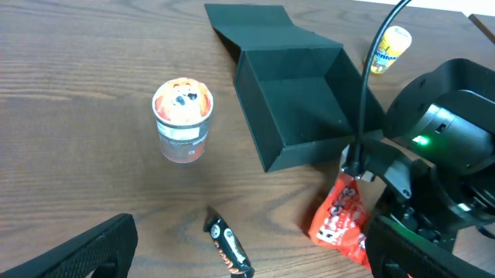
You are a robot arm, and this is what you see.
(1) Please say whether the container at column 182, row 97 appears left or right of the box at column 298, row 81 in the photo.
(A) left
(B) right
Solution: (A) left
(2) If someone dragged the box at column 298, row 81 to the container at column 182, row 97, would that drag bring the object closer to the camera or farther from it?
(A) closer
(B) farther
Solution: (A) closer
